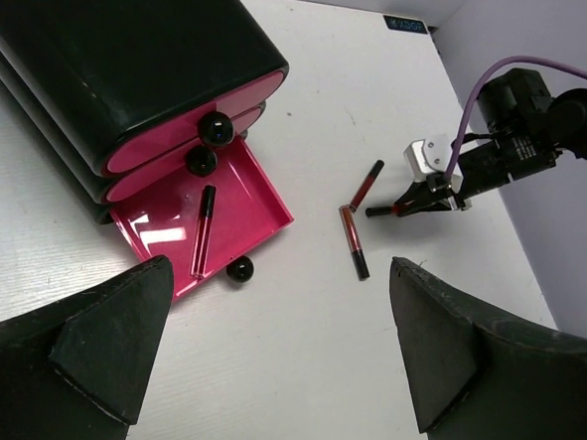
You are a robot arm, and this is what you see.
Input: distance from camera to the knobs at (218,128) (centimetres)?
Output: Around 31.5 cm.
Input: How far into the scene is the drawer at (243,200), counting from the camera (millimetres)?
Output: About 471 mm from the camera.
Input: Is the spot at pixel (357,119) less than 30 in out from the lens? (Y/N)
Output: Y
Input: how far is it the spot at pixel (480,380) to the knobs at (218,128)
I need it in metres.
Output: About 0.279 m apart.
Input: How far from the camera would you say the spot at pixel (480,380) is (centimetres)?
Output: It's about 7.7 cm away.
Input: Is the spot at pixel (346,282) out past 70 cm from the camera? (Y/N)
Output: N
